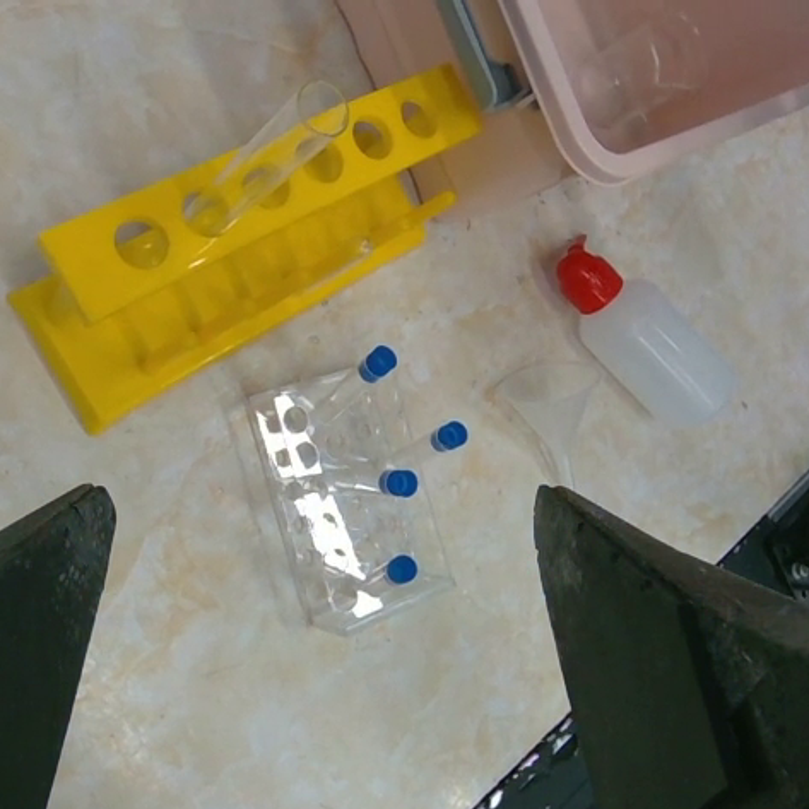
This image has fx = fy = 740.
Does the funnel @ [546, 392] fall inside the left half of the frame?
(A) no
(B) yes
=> (A)
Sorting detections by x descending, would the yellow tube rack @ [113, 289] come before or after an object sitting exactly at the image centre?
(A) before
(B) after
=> (B)
